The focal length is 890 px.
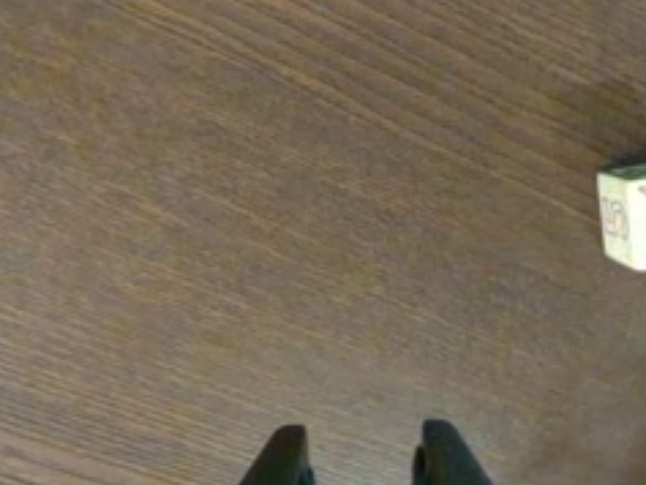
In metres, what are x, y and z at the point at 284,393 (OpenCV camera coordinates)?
(-0.013, 0.052, 0.316)

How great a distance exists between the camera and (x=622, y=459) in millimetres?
331

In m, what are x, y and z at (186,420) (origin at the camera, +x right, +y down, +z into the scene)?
(-0.046, 0.060, 0.314)

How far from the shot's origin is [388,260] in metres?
0.310

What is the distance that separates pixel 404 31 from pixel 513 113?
48 mm

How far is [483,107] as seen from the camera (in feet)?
0.997

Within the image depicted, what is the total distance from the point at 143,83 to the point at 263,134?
43mm

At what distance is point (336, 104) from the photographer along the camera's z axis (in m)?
0.300

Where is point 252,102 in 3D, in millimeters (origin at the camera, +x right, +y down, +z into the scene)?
(-24, -48, 297)

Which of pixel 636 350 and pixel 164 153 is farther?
pixel 636 350

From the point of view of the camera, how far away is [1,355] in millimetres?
305

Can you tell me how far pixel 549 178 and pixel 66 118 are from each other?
16.6cm

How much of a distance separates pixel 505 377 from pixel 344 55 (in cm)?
12.8

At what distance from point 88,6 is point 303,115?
79mm

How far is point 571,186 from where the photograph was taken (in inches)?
12.27

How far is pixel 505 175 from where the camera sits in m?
0.309

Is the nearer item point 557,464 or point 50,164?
point 50,164

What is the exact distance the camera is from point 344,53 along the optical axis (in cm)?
29.7

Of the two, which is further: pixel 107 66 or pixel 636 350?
pixel 636 350

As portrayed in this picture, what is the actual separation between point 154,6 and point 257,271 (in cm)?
9.5

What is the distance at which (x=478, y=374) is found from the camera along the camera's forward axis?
32.1 centimetres
